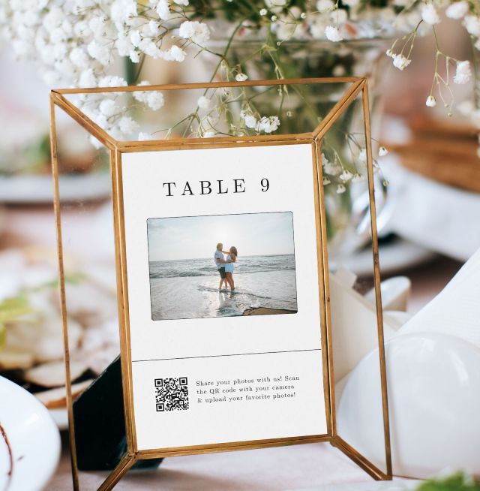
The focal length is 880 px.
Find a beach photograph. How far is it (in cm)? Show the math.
Pixel: (222, 266)
Edges: (150, 270), (294, 261)
Size in the image = sqrt((294 - 150)**2 + (270 - 261)**2) = 144 px
True size ~ 7.7 cm
Depth = focal length * true size / size in the image = 880 * 7.7 / 144 = 47.1 cm
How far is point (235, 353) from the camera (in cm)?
47.0
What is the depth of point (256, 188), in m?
0.471
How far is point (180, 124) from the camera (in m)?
0.485
